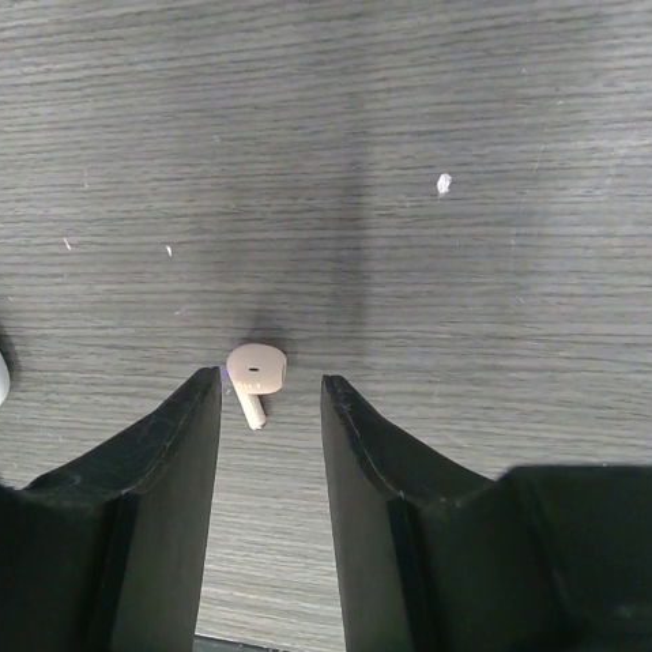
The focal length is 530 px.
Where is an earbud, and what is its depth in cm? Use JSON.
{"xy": [256, 366], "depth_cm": 15.6}
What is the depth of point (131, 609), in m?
0.066
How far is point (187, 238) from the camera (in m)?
0.157
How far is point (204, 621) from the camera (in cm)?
22.5
